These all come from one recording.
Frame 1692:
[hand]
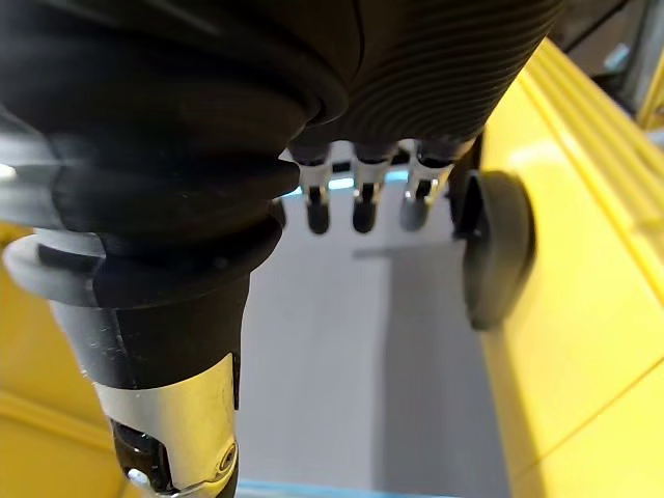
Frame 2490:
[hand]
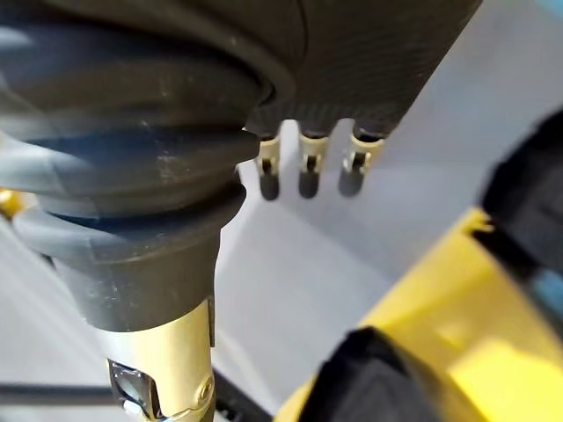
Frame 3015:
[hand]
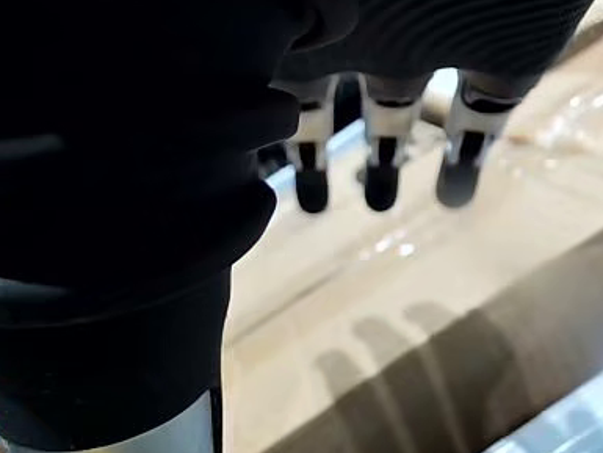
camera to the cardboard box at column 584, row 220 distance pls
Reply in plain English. I'd estimate 0.210 meters.
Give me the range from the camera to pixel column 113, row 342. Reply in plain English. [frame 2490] Depth: 0.075 meters.
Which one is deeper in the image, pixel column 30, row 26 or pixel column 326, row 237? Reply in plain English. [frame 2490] Farther: pixel column 326, row 237
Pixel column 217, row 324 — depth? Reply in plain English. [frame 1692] Pixel column 217, row 324 sits about 0.080 meters away.
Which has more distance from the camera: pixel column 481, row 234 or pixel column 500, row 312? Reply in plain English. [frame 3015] Pixel column 481, row 234.
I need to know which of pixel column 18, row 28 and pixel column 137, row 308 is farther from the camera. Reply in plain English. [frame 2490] My answer is pixel column 137, row 308.
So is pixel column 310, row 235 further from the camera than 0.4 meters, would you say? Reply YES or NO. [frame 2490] YES.
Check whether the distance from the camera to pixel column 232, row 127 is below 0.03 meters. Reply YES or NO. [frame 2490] NO.
